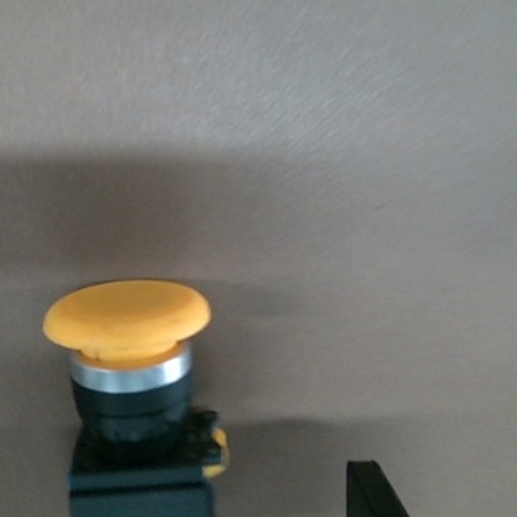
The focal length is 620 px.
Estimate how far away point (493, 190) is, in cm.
16.7
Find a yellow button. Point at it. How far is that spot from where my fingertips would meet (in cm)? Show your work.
Where the fingertips would meet: pixel (165, 474), depth ~ 16.4 cm
Yellow button: pixel (126, 320), depth ~ 14.7 cm
Forward = object depth - fingertip depth = 14.7 - 16.4 = -1.7 cm
Right of the fingertips ~ -0.8 cm
Down from the fingertips ~ -4.3 cm
Distance = sqrt(forward**2 + right**2 + down**2) = sqrt((-1.7)**2 + (-0.8)**2 + (-4.3)**2) = 4.7 cm
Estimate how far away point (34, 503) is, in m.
0.176
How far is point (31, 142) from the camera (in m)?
0.159
